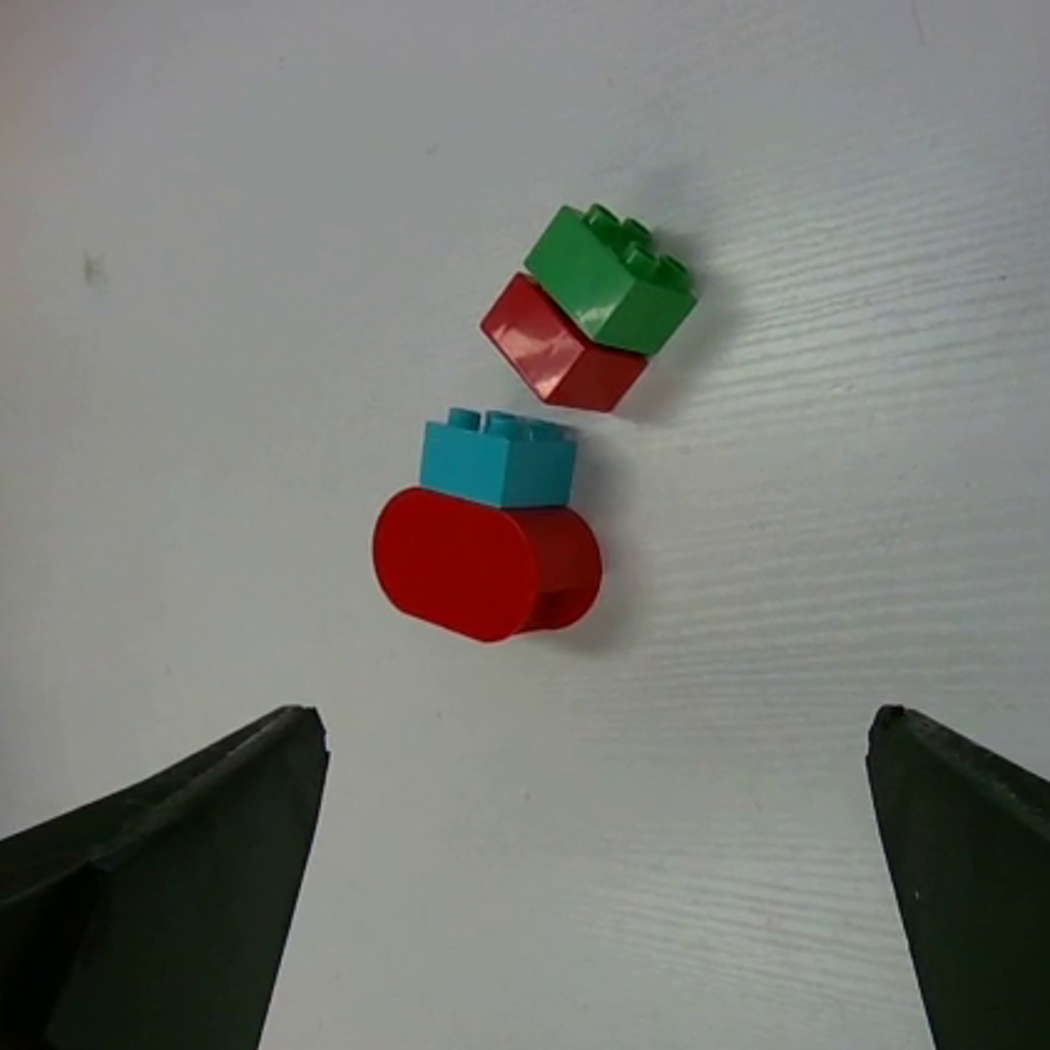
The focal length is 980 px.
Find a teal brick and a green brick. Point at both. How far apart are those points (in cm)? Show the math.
Teal brick: at (503, 459), depth: about 26.4 cm
Green brick: at (595, 264), depth: about 24.3 cm
Gap in the image plane: about 5.2 cm
Depth gap = 26.4 - 24.3 = 2.1 cm
Distance = sqrt(gap in the image plane^2 + depth gap^2) = sqrt(5.2^2 + 2.1^2) = 5.6 cm
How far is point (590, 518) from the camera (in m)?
0.288
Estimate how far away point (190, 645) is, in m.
0.406
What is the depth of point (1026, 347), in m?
0.217
